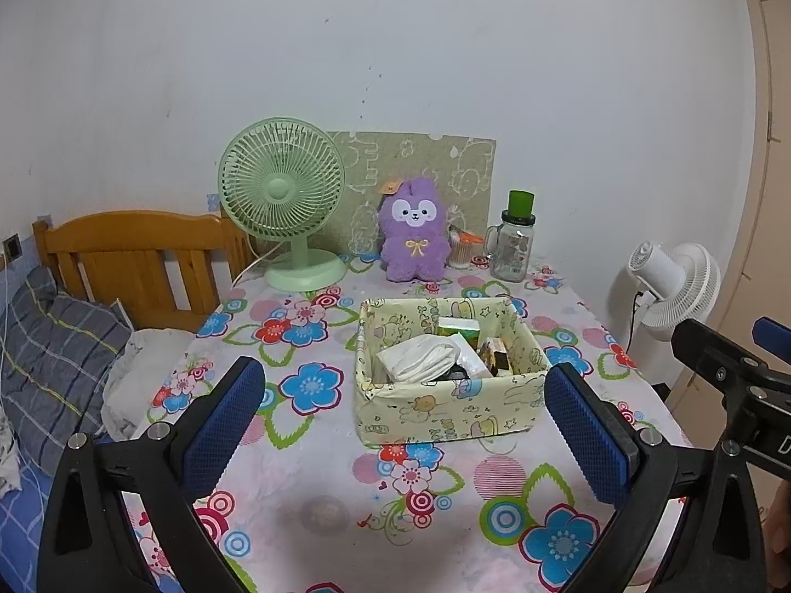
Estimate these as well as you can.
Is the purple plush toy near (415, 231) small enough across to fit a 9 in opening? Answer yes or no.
Yes.
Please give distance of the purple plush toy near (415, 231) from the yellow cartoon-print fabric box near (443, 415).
About 42.2 cm.
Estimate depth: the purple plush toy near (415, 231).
About 67.2 cm.
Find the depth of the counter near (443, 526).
About 24.1 cm.
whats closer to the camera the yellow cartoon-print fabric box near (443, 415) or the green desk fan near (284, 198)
The yellow cartoon-print fabric box.
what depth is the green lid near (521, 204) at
About 64.2 cm.
